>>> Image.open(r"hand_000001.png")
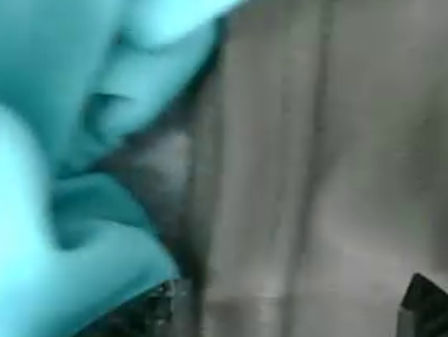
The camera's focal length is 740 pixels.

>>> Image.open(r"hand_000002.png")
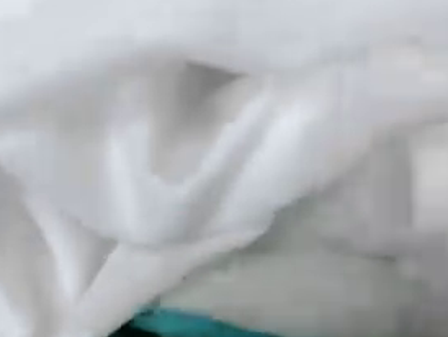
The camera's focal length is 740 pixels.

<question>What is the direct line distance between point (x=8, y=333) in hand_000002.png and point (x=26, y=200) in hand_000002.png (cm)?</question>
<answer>2.5 cm</answer>
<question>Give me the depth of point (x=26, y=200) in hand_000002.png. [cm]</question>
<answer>13.6 cm</answer>
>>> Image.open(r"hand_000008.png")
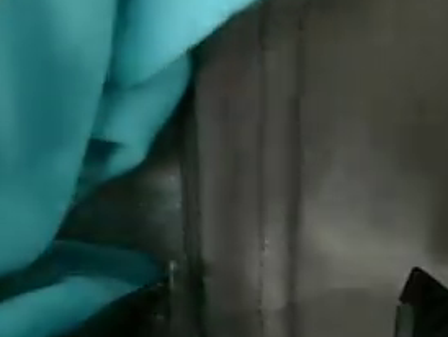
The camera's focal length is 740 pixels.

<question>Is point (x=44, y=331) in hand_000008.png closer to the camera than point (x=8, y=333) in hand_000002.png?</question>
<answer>yes</answer>
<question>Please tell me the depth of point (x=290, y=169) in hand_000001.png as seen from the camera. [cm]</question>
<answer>13.2 cm</answer>
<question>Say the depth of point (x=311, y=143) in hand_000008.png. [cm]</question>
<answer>13.8 cm</answer>
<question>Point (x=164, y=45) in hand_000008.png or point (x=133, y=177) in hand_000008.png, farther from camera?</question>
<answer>point (x=133, y=177) in hand_000008.png</answer>
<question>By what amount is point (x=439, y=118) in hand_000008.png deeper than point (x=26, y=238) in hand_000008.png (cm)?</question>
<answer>2.6 cm</answer>
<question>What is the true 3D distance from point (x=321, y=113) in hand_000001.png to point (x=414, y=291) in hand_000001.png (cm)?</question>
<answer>3.4 cm</answer>
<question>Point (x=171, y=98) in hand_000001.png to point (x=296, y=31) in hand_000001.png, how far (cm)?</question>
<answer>2.6 cm</answer>
